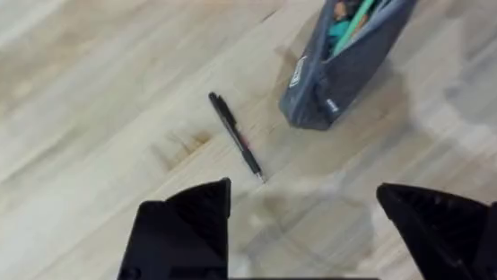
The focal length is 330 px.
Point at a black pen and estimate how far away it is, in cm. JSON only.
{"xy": [218, 102], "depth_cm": 44.4}
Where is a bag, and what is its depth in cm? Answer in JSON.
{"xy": [334, 73], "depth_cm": 35.5}
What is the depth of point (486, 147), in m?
0.411
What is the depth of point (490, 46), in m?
0.431
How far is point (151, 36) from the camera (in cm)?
47.1
